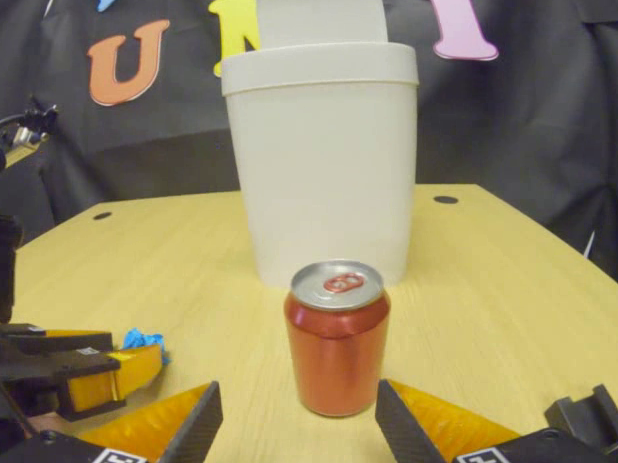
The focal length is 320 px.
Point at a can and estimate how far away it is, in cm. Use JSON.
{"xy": [338, 300], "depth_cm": 18.1}
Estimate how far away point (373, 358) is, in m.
0.19
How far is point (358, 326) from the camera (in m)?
0.18
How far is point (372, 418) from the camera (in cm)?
20.7
